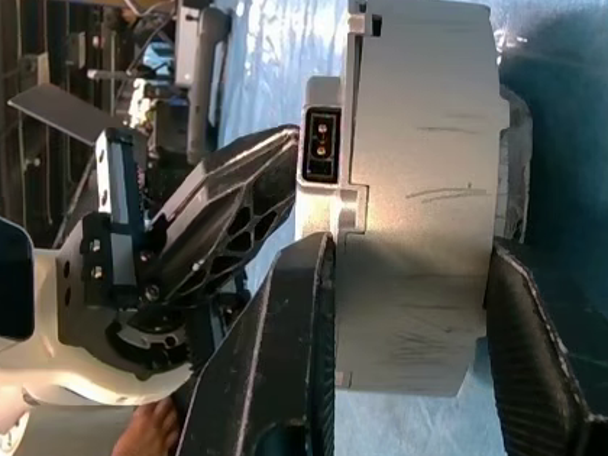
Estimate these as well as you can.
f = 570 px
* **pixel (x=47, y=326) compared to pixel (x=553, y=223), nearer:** pixel (x=553, y=223)
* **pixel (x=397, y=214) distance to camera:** 92 mm
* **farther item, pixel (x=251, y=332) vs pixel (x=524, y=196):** pixel (x=524, y=196)
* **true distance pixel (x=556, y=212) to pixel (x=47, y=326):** 161 mm
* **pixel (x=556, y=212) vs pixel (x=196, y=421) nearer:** pixel (x=196, y=421)
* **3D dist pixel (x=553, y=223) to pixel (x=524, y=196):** 16 mm
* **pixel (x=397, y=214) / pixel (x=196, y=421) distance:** 45 mm
